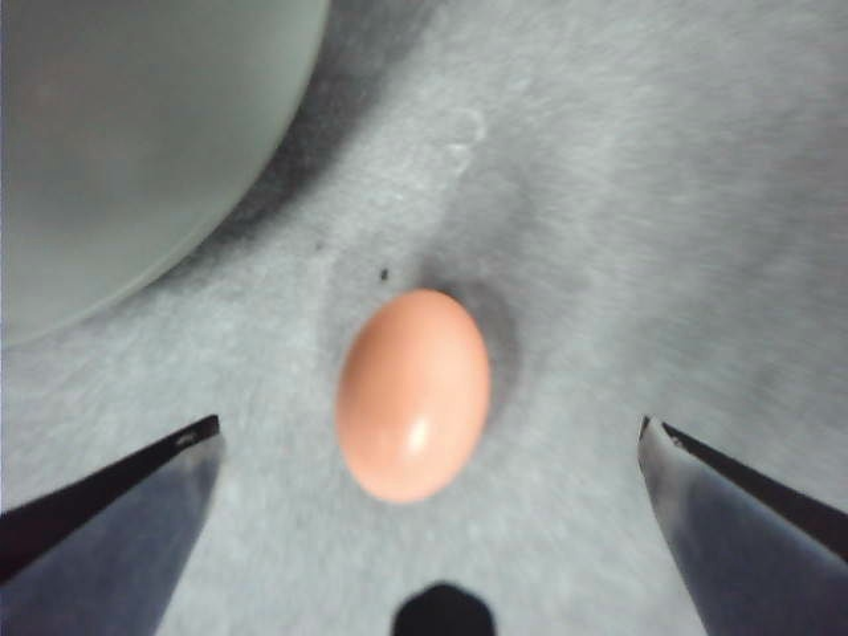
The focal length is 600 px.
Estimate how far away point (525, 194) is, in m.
0.20
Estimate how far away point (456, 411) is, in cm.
15.9
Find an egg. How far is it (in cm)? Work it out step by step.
Location: (414, 383)
Edge pixels: (402, 501), (423, 289)
Size in the image = √((423 - 402)² + (501 - 289)²) = 213 px
Actual size ≈ 5.9 cm
Distance = focal length · actual size / size in the image = 600 · 5.9 / 213 = 16.6 cm
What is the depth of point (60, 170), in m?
0.14
